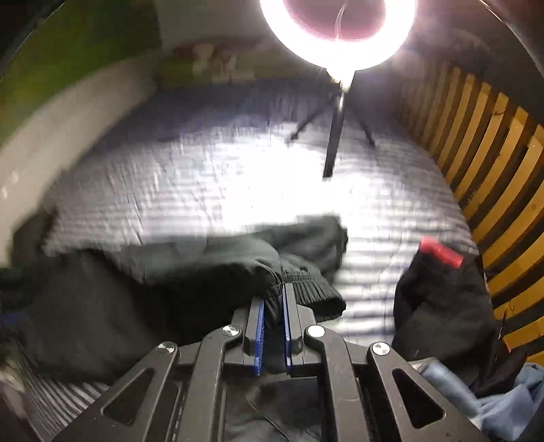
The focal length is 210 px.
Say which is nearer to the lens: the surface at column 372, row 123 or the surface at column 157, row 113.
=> surface at column 372, row 123
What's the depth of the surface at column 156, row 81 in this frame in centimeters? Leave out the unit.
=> 109.9
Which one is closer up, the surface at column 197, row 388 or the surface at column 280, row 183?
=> surface at column 197, row 388
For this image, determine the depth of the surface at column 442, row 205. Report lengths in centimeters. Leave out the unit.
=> 28.9
